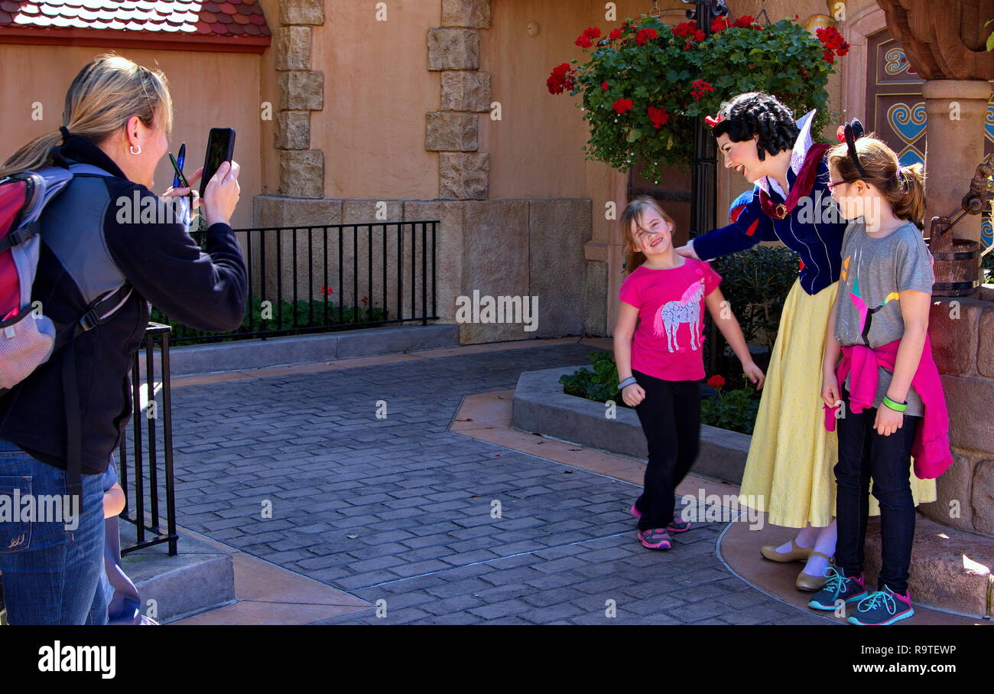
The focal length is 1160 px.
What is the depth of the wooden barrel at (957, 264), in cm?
466.0
